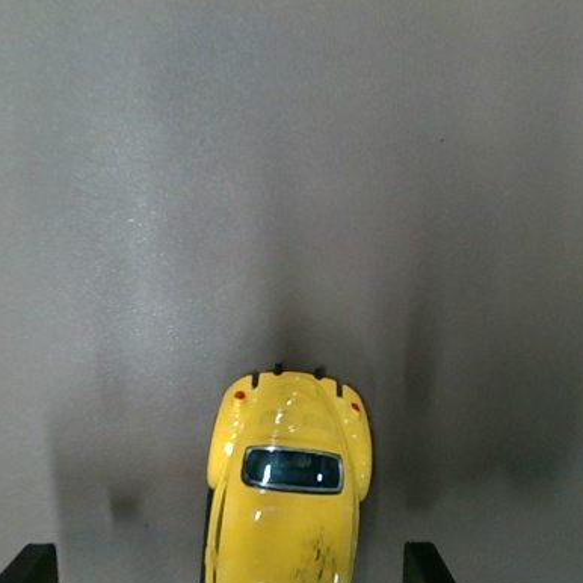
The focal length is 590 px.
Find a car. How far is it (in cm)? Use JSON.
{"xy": [289, 461], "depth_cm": 14.6}
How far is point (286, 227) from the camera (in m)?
0.165
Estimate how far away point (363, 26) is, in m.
0.158
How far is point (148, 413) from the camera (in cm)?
17.2
